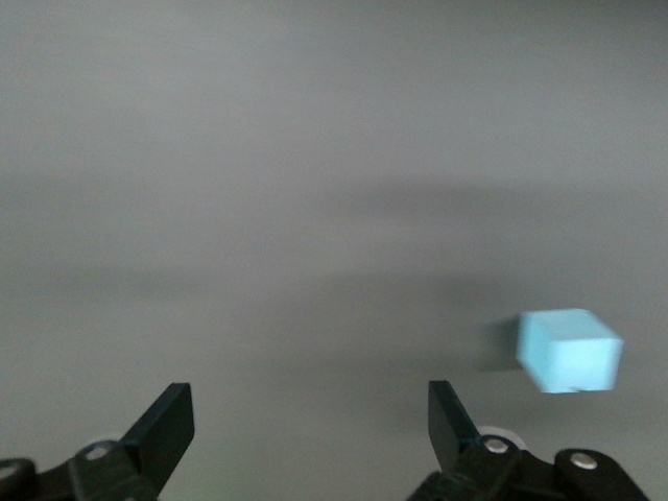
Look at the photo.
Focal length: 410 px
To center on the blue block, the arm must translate right.
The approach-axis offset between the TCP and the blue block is 20.4 centimeters.
